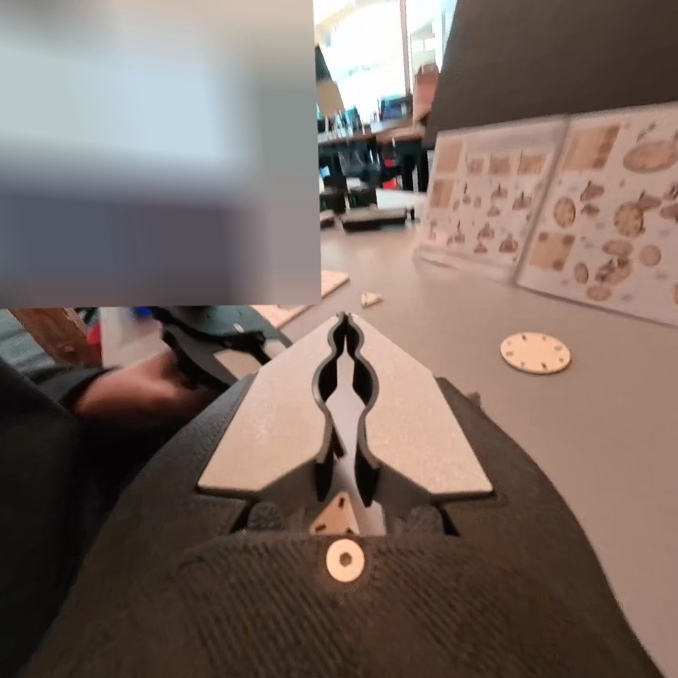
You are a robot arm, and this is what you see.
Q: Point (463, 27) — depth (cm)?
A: 41.7 cm, roughly.
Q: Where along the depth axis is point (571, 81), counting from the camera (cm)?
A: Depth: 32.1 cm.
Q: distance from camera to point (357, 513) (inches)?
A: Approximately 7.6 in.
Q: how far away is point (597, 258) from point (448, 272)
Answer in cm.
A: Somewhere around 16.6 cm.
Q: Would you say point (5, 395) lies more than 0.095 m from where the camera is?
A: yes
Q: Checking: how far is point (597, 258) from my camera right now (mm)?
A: 302 mm or so.
